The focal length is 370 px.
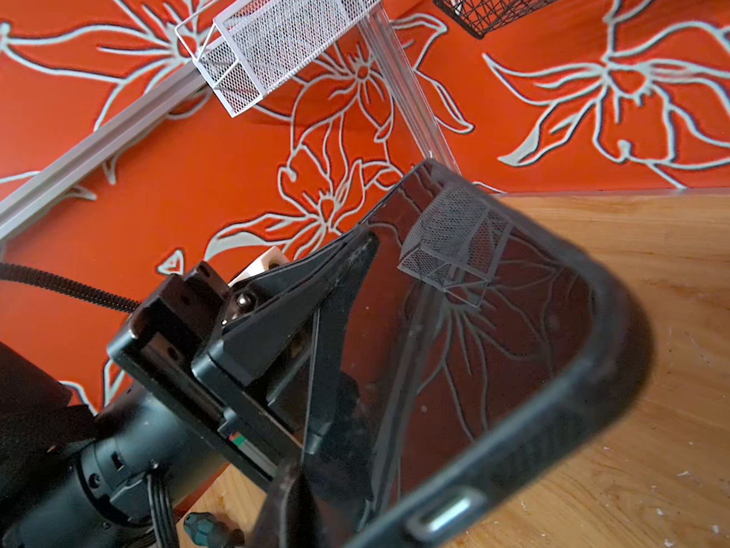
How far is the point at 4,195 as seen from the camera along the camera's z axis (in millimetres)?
411

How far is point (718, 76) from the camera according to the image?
405 millimetres

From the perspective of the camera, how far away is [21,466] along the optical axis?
0.14 meters

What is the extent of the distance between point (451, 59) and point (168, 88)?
16.73 inches

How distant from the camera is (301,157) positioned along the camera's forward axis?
61.0cm

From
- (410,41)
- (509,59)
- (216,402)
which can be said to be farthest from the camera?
(410,41)

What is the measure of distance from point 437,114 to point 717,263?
45.1cm

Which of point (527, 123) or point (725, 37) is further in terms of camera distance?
point (527, 123)

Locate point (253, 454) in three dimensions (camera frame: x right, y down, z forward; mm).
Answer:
(-48, 72, 157)

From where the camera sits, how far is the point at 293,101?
59.0 centimetres

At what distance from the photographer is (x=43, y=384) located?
0.16 meters

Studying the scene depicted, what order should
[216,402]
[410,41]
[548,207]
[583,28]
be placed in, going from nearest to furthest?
[216,402], [583,28], [548,207], [410,41]

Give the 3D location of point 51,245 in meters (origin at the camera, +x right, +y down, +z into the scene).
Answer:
(-0.404, -0.034, 0.444)

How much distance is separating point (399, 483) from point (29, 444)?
0.551 feet

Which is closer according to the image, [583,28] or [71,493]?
[71,493]

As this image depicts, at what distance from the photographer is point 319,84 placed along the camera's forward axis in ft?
2.00

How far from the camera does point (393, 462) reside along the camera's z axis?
67 mm

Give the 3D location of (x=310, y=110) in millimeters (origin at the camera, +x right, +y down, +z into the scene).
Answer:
(-92, -253, 606)

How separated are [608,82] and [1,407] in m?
0.61

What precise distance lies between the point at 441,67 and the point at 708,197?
1.275 ft

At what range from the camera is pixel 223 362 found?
0.474ft

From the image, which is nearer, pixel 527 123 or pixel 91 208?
pixel 91 208

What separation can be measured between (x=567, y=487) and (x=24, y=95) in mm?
678
